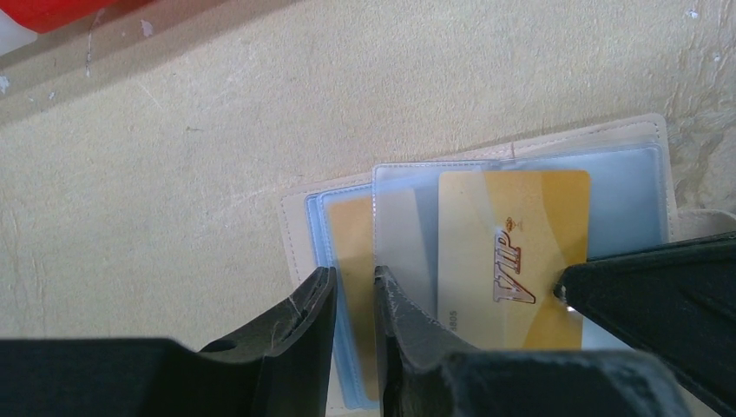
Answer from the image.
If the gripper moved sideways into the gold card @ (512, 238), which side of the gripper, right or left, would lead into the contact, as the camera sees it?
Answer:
right
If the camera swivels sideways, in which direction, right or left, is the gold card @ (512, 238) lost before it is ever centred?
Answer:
left
